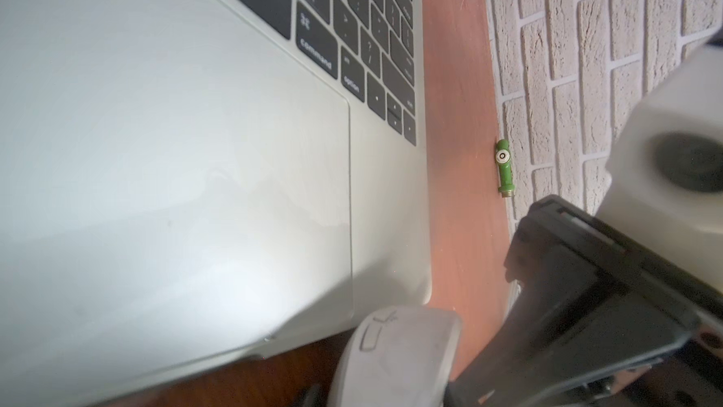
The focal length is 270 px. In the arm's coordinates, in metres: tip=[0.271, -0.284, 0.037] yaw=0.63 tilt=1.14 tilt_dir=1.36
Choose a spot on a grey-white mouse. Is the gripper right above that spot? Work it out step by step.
Grey-white mouse: pixel (393, 387)
Where the gripper would land: (332, 381)
Gap right in the picture ≈ -0.013 m, after correcting for the viewing angle (in raw pixels, the point is right of the landing spot)
Gap up in the picture ≈ 0.007 m, after correcting for the viewing angle (in raw pixels, the point is below the landing spot)
Picture right, in the arm's axes = (cos(yaw), sin(yaw)) = (cos(0.63), sin(0.63)) = (0.808, 0.589)
Picture up, in the arm's axes = (-sin(yaw), cos(yaw)) = (-0.589, 0.808)
Move = gap right · picture right + gap up · picture up = -0.013 · (0.808, 0.589) + 0.007 · (-0.589, 0.808) = (-0.015, -0.002) m
Target = tip + move = (0.271, -0.284) + (-0.015, -0.002) = (0.256, -0.286) m
Distance to move = √((-0.015)² + (-0.002)²) = 0.015 m
Lined up (within 0.02 m)? 0.015 < 0.02, so yes
